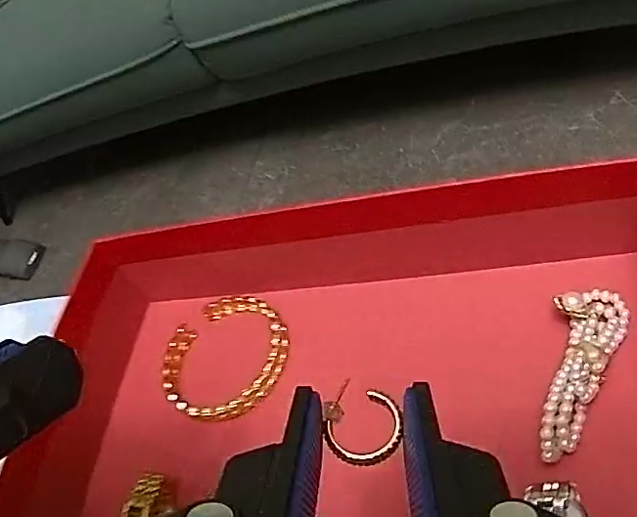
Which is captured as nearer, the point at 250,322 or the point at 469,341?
the point at 469,341

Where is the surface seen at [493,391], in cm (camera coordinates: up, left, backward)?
(-4.6, -6.0, -19.8)

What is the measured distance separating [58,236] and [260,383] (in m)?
1.06

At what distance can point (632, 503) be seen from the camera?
154 millimetres

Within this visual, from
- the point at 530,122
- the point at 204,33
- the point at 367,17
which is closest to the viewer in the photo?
the point at 367,17

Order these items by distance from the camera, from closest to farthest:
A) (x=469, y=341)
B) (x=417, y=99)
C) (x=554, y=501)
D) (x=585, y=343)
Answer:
(x=554, y=501) < (x=585, y=343) < (x=469, y=341) < (x=417, y=99)

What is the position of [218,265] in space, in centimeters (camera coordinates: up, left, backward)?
(-0.3, 4.3, -25.8)

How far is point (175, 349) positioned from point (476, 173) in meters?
0.63

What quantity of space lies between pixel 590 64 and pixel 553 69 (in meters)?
0.06

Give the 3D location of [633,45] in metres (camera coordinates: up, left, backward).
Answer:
(0.345, -0.504, -0.832)

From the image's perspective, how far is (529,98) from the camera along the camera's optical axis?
2.797 feet

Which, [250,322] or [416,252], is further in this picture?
[250,322]

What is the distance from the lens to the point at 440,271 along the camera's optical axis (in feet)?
0.77

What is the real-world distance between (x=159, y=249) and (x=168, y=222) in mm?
790

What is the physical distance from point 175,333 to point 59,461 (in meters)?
0.08

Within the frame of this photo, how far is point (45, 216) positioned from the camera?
4.028ft

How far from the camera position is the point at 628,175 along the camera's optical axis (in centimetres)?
17.9

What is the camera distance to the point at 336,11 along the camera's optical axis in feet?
2.13

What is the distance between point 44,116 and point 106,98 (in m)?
0.13

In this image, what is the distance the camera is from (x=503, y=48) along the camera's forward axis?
3.113 ft

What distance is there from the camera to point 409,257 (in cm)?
23.1

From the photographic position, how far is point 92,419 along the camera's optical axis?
0.25 m

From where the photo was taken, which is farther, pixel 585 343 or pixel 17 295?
pixel 17 295
